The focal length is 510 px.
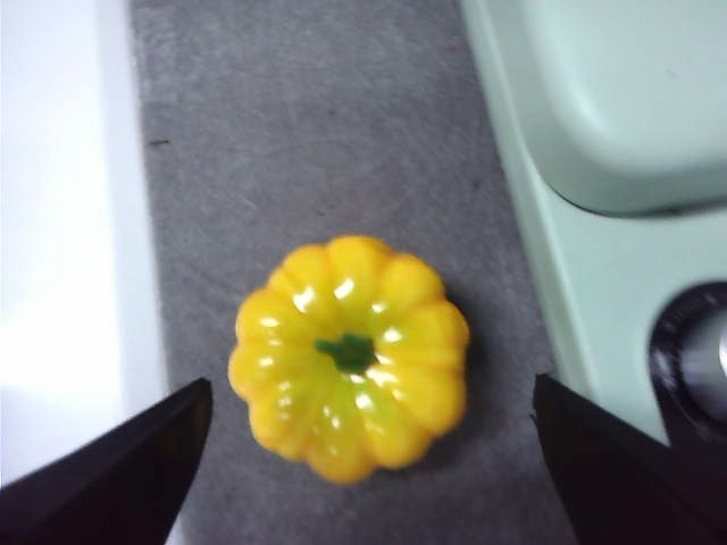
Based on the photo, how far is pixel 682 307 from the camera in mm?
150

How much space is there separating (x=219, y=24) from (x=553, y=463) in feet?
0.783

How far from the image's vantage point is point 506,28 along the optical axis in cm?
16.2

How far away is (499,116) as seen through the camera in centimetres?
18.3

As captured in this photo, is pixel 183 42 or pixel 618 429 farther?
pixel 183 42

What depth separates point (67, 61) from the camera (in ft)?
0.803

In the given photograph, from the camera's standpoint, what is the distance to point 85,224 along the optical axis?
0.225 m

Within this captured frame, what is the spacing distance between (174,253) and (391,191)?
0.320ft

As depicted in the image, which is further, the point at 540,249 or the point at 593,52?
the point at 540,249

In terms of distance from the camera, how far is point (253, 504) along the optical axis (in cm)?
19.6

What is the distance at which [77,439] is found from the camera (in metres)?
0.203

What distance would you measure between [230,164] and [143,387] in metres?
0.102

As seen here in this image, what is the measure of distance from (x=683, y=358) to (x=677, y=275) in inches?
1.03

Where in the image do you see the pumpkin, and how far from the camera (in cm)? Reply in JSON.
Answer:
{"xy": [349, 358], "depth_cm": 15.6}

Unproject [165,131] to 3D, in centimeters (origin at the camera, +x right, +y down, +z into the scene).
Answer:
(-9.4, -6.4, 23.5)

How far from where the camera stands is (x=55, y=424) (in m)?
0.205

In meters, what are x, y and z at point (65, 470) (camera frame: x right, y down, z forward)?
(-0.049, 0.032, 0.082)

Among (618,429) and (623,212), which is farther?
(623,212)
